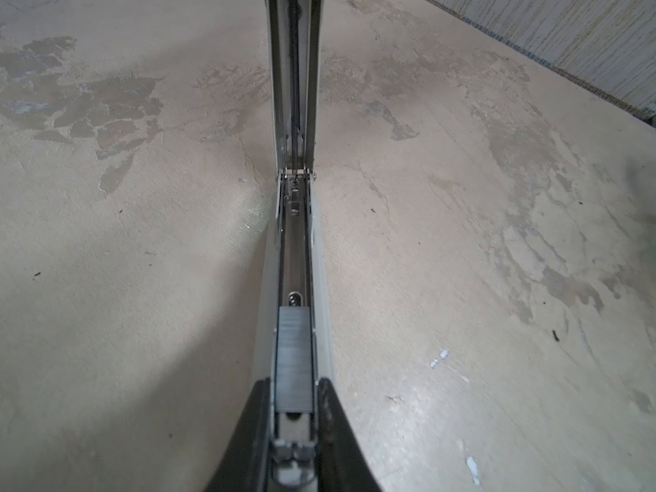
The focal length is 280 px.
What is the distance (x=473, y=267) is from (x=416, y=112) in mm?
163

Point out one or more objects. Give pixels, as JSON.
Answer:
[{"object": "staples", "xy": [294, 357]}, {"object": "stapler", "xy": [294, 239]}]

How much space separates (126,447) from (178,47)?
29.7 cm

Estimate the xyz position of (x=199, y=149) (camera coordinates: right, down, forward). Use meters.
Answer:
(-0.098, -0.068, 0.195)

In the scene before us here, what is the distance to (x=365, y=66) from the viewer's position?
0.313 metres

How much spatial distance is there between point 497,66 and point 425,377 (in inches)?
16.32

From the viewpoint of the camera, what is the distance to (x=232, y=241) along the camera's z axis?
17.0 centimetres

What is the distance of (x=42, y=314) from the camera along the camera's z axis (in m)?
0.122

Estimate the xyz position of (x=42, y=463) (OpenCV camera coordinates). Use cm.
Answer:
(-11.8, 8.5, 10.1)

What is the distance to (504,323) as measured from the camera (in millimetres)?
204

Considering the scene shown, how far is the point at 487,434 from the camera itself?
16.6 centimetres

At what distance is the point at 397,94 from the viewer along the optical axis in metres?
0.303

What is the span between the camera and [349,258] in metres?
0.191

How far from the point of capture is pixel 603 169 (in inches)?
13.26

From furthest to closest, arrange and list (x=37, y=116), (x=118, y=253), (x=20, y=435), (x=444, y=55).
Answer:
(x=444, y=55) → (x=37, y=116) → (x=118, y=253) → (x=20, y=435)

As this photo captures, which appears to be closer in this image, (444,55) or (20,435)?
(20,435)

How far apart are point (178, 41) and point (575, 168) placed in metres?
0.423

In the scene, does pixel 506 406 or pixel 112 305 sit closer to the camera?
pixel 112 305
